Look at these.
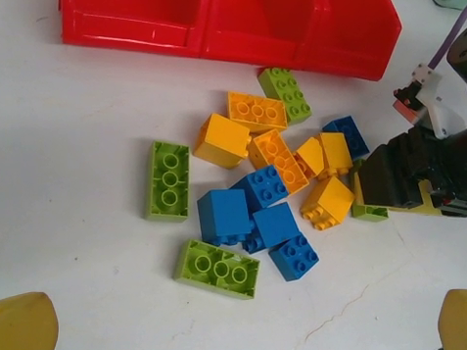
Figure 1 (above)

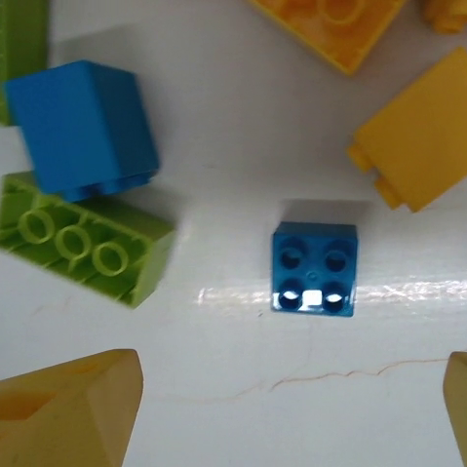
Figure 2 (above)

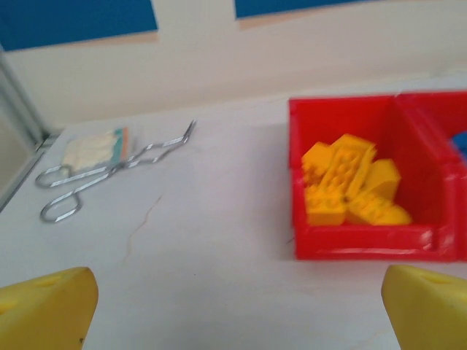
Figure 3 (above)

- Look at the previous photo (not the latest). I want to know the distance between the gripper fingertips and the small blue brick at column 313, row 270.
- 5.2 centimetres
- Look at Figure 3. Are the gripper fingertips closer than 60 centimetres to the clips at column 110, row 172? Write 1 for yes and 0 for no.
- 1
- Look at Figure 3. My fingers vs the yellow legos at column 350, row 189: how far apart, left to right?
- Right by 10.9 centimetres
